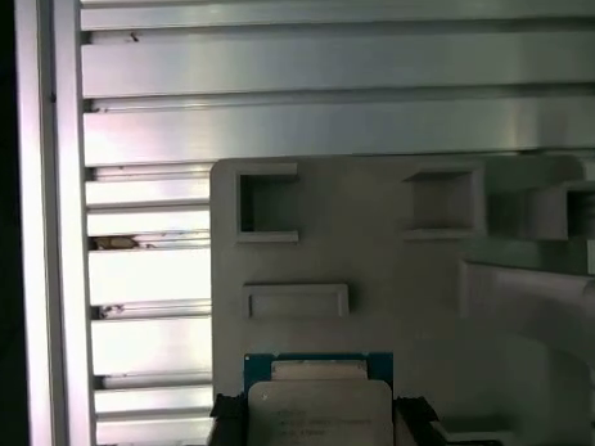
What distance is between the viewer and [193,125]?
292 millimetres

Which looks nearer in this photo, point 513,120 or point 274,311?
point 274,311

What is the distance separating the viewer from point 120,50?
29.2 cm

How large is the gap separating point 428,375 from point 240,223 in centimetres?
14.0

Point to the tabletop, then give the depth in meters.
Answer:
(329,62), 0.297 meters

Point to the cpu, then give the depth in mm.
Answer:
(319, 441), 143 mm

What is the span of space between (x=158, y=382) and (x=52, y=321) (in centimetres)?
7.0

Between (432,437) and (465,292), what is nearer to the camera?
(432,437)

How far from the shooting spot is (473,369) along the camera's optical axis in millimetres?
292

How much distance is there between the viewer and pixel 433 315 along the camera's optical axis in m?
0.291

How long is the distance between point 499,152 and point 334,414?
0.704ft

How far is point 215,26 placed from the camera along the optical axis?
0.969ft

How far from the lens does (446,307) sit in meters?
0.291

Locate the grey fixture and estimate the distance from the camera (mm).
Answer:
(393, 282), 290 mm

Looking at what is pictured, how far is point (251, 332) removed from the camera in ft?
0.932

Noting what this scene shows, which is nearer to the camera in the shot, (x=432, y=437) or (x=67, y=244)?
(x=432, y=437)

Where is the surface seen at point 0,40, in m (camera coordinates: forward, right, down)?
(1.091, -0.650, -0.400)

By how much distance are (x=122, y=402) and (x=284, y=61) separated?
0.218 meters

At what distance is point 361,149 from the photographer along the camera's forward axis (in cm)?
29.6

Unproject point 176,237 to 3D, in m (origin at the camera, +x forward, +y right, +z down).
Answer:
(0.292, -0.070, 0.008)
